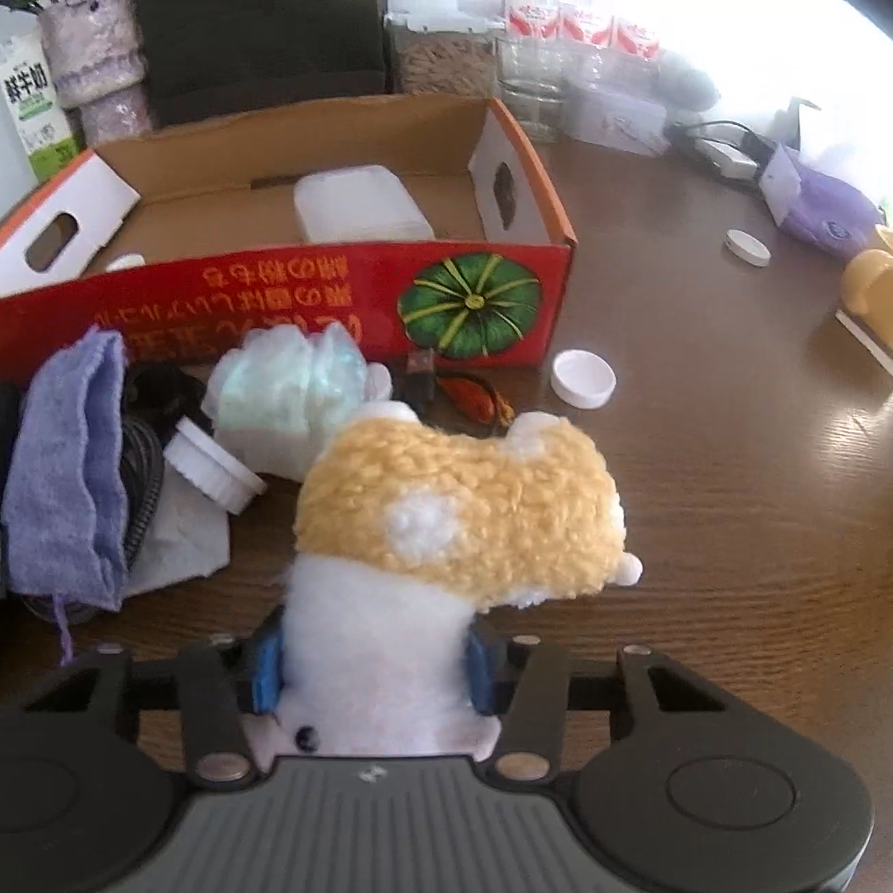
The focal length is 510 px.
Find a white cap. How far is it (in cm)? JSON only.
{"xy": [582, 378], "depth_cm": 21.6}
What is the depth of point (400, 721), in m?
0.101
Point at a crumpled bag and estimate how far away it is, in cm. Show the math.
Pixel: (290, 391)
Opposite edges: (234, 452), (341, 325)
Span in pixels = √((341 − 234)² + (452 − 325)²) = 166 px
True span ≈ 5.8 cm
Depth = focal length × true span ÷ span in pixels = 510 × 5.8 ÷ 166 = 17.8 cm
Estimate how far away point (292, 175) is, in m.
0.347
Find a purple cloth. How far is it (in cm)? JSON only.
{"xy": [64, 481], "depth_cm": 14.1}
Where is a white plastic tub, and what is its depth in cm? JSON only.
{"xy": [360, 205], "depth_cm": 24.2}
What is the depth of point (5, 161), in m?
0.521
